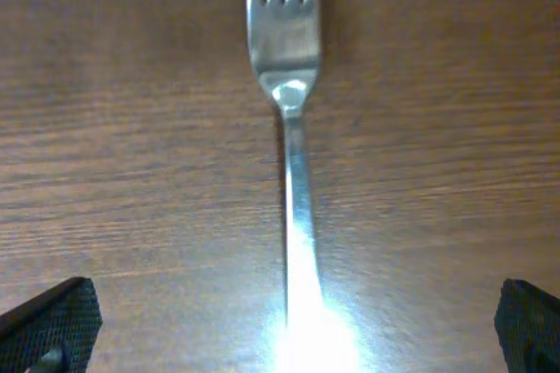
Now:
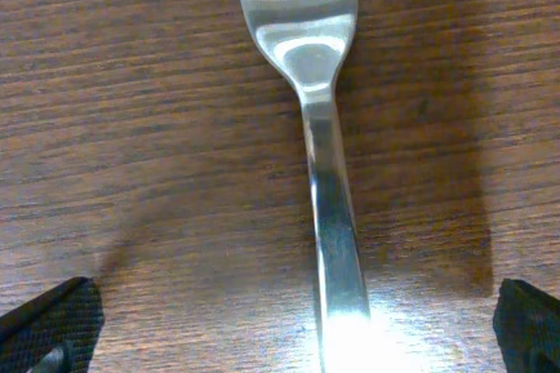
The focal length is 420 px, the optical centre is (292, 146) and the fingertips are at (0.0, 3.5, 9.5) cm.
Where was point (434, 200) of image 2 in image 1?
[364, 181]
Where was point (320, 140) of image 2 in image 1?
[294, 146]
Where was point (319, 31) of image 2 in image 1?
[297, 75]
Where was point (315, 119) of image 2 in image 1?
[292, 131]
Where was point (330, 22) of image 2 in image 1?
[305, 71]
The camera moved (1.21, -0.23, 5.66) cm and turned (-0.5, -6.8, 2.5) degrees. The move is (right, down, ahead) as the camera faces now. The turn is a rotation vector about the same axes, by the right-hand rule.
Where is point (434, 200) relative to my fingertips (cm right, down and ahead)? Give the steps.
Same point in image 1: (364, 181)
Lens distortion: small
With the camera's turn undone = (364, 181) rotated by (0.5, 6.8, -2.5) degrees = (418, 174)
Shift in y = 174 - 200 = -26 px
Pixels from centre = 174 - 146 = 28 px
Depth = (focal length · move down - pixels from centre · move ahead) / shift = (420 · (-0.23) - 28 · 5.66) / (-26) = (-96.6 - 158.48) / (-26) = -255.08 / (-26) = 9.8 cm
Right of the camera = (x - centre x) · depth / focal length = (434 - 292) · 9.8 / 420 = 3.3 cm
Down from the camera = (y - centre y) · depth / focal length = (200 - 146) · 9.8 / 420 = 1.3 cm
From the fingertips = (right, down, depth) - fingertips = (3.3, 1.3, 9.8) - (0.0, 3.5, 9.5) = (3.3, -2.2, 0.3) cm
Between the fingers? no
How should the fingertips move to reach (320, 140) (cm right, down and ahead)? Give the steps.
Same point in image 1: (294, 146)
Lens distortion: small
With the camera's turn undone = (294, 146) rotated by (0.5, 6.8, -2.5) degrees = (344, 141)
Shift in x = 344 - 320 = 24 px
Pixels from centre = 344 - 292 = 52 px
Depth = (focal length · move right - pixels from centre · move ahead) / shift = (420 · 1.21 - 52 · 5.66) / 24 = (508.2 - 294.32) / 24 = 213.88 / 24 = 8.9 cm
Right of the camera = (x - centre x) · depth / focal length = (320 - 292) · 8.9 / 420 = 0.6 cm
Down from the camera = (y - centre y) · depth / focal length = (140 - 146) · 8.9 / 420 = -0.1 cm
From the fingertips = (right, down, depth) - fingertips = (0.6, -0.1, 8.9) - (0.0, 3.5, 9.5) = (0.6, -3.6, -0.6) cm
Between the fingers? no
